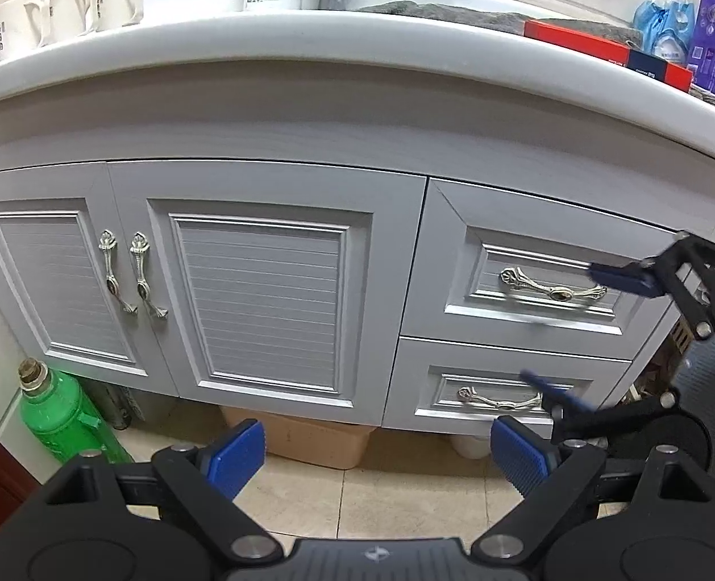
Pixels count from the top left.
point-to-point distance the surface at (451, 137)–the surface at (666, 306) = 302 mm.
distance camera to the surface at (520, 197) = 319 mm.
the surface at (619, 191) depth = 298 mm.
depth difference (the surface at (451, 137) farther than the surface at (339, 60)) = 42 mm.
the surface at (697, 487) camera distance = 61 mm.
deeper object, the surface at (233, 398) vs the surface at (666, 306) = The surface at (233, 398).
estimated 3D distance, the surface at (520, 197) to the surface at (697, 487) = 289 mm.
